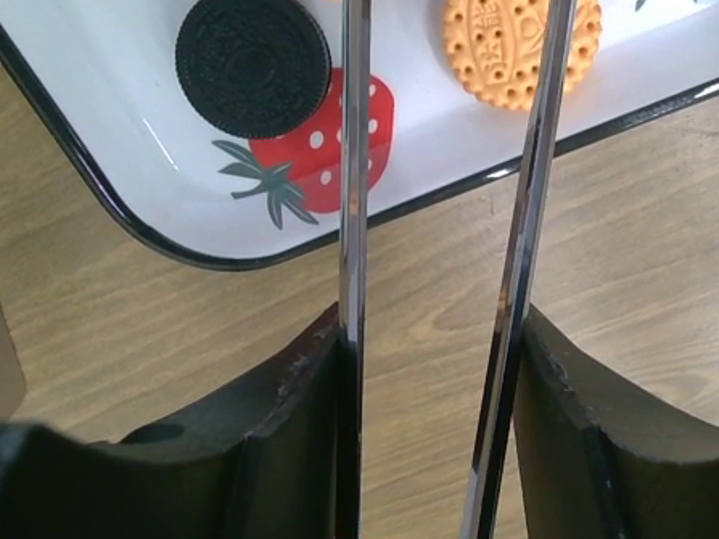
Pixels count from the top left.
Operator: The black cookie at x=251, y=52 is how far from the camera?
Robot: 7.4in
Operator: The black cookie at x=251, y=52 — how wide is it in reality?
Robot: 1.8in
